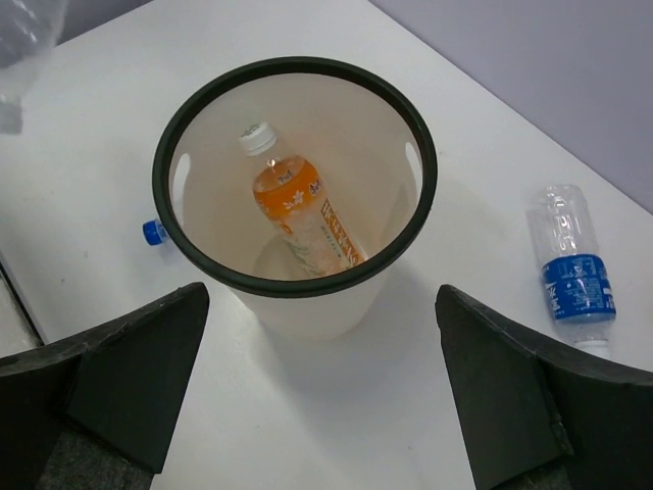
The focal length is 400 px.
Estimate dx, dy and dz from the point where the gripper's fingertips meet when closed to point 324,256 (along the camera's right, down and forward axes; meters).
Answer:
(-0.005, -0.004, 0.258)

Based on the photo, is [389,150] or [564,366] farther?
[389,150]

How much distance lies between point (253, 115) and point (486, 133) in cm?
39.2

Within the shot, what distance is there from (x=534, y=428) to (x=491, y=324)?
0.03m

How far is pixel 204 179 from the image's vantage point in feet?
1.06

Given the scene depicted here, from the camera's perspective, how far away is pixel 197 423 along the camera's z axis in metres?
0.43

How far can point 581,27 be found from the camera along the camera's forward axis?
47.0 cm

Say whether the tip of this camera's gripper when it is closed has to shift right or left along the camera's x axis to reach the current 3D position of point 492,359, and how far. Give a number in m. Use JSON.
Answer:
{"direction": "right", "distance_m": 0.044}

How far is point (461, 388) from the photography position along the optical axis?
0.12 m

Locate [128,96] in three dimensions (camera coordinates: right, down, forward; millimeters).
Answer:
(-325, -228, 621)

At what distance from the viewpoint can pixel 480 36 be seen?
22.95 inches

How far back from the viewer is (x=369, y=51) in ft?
2.17

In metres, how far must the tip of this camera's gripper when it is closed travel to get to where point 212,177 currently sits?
0.22

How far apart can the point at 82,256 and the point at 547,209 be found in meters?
0.61

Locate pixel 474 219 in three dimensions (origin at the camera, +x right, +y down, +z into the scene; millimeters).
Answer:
(185, -29, 531)

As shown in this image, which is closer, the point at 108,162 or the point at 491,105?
the point at 108,162

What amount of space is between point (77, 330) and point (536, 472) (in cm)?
52.7

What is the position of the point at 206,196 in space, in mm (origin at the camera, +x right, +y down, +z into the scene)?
(-106, -37, 329)

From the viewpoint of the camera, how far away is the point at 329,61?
31.4 cm

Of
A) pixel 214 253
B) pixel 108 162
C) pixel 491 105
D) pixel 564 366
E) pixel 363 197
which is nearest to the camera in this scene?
pixel 564 366

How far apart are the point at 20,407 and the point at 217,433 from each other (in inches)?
16.08

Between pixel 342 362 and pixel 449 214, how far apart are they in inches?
9.41

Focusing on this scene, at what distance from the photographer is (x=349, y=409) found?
433 mm

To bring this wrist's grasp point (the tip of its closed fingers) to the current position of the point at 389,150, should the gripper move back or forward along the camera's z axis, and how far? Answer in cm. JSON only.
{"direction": "forward", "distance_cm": 17.8}

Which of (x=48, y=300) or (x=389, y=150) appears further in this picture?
(x=48, y=300)

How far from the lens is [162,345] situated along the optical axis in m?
0.11

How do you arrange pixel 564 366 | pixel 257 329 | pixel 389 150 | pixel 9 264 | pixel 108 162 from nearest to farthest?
pixel 564 366
pixel 389 150
pixel 257 329
pixel 9 264
pixel 108 162
